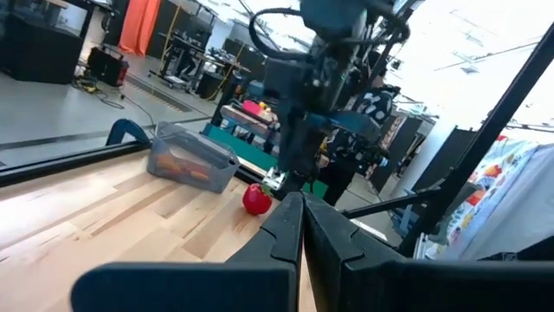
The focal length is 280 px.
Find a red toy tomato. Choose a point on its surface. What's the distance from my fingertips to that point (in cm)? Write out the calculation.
Where the fingertips would meet: at (304, 207), depth ≈ 11.0 cm
Red toy tomato: at (256, 199), depth ≈ 62.1 cm
Forward = object depth - fingertip depth = 62.1 - 11.0 = 51.1 cm
Right of the fingertips ≈ -5.9 cm
Down from the fingertips ≈ 7.2 cm
Straight-line distance = sqrt(forward^2 + right^2 + down^2) = sqrt(51.1^2 + (-5.9)^2 + 7.2^2) = 51.9 cm
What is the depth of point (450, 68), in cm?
450.6
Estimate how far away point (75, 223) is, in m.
0.375
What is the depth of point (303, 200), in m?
0.096
